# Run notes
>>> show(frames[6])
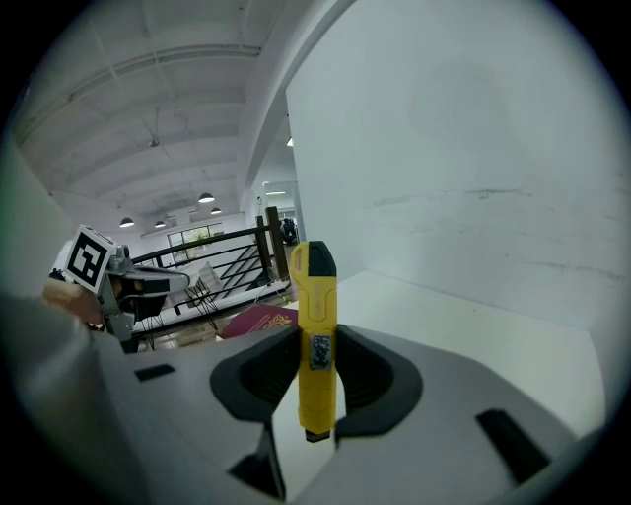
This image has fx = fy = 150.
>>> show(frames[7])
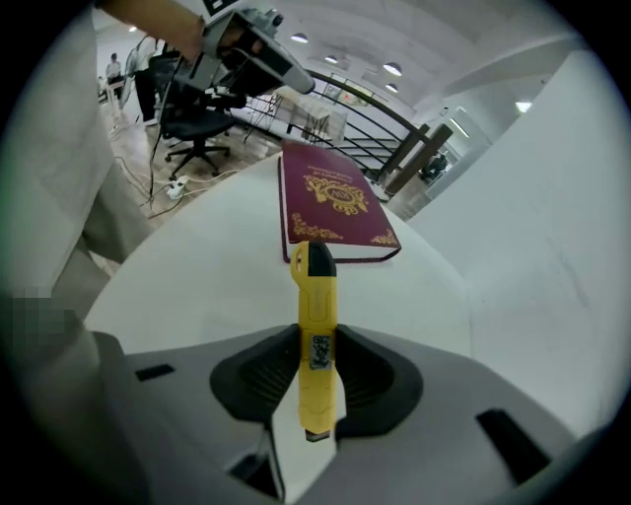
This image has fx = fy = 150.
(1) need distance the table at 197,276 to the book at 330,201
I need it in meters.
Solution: 0.17m
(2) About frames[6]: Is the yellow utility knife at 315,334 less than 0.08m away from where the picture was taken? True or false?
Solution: False
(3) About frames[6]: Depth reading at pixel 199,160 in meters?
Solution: 3.64m
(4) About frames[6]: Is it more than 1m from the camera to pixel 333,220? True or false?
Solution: False
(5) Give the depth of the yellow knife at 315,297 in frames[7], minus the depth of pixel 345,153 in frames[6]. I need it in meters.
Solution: -0.47m
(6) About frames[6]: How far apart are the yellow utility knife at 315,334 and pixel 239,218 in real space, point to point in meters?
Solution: 6.08m
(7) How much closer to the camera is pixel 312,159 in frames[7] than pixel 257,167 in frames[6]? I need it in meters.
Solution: 2.26m
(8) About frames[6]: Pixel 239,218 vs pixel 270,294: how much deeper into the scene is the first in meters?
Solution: 3.00m
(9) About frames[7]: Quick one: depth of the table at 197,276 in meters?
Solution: 0.12m
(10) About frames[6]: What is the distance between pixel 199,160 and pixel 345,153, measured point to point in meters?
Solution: 5.68m
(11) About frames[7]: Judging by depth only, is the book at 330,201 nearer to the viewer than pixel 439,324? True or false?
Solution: True
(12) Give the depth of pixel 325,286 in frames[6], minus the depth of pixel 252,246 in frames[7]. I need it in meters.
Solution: -0.05m
